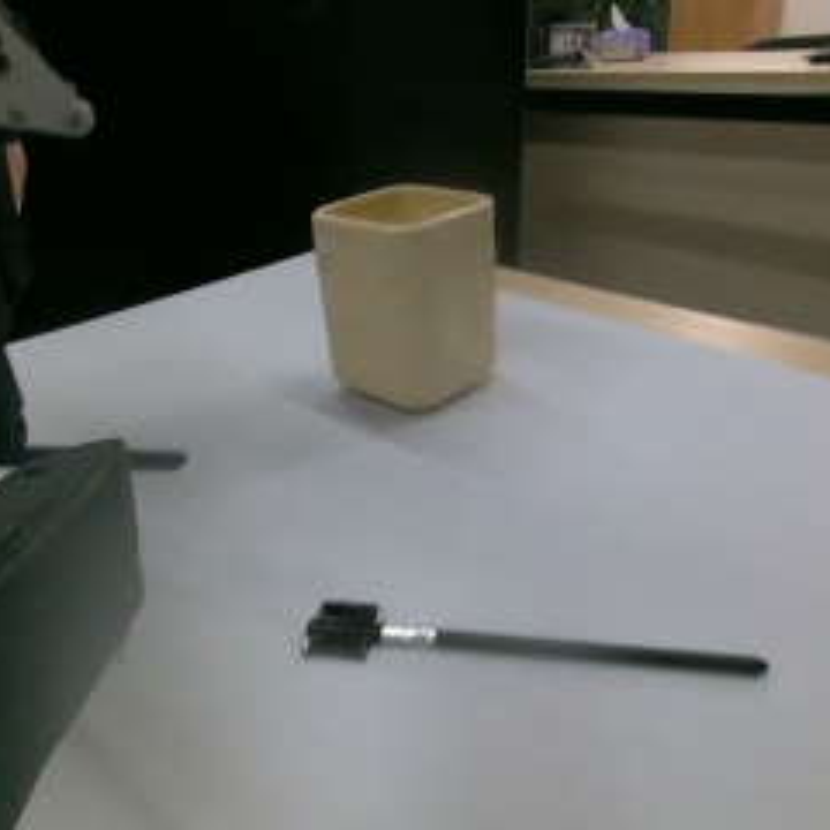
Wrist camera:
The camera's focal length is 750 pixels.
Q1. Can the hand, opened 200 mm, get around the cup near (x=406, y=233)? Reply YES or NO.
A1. YES.

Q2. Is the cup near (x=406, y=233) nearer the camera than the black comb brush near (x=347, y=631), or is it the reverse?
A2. Of the black comb brush near (x=347, y=631) and the cup near (x=406, y=233), the one nearer the lens is the black comb brush.

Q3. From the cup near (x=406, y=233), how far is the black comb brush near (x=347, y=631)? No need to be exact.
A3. From the cup near (x=406, y=233) to the black comb brush near (x=347, y=631) it is 0.20 m.

